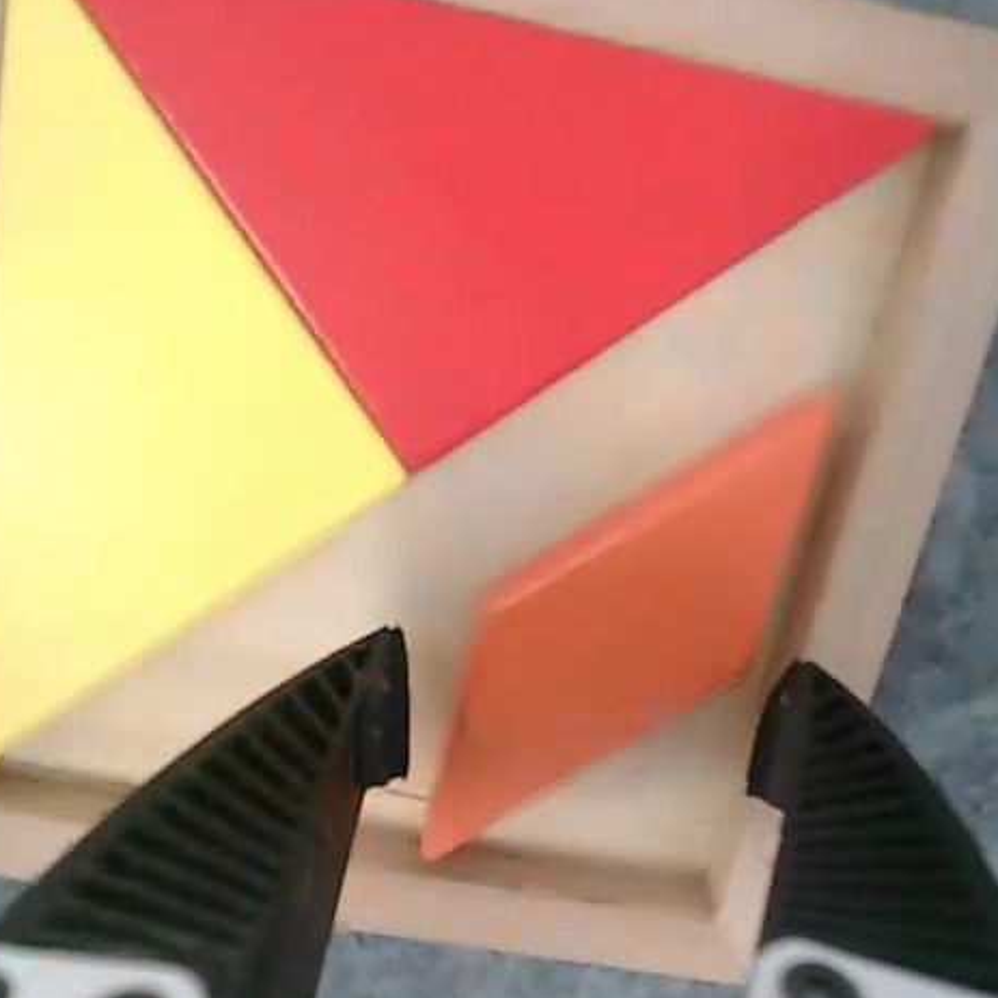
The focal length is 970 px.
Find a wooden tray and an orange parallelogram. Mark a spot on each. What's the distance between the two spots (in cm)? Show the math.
Wooden tray: at (986, 315), depth ≈ 11.6 cm
Orange parallelogram: at (634, 615), depth ≈ 12.1 cm
Offset across the image ≈ 5.5 cm
Depth offset = 12.1 − 11.6 = 0.5 cm
Distance = √(offset across the image² + depth offset²) = √(5.5² + 0.5²) = 5.5 cm
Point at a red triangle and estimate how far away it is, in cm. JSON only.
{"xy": [473, 186], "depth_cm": 11.0}
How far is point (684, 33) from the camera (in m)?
0.11
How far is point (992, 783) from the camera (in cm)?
13.3
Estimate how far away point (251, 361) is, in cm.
11.5
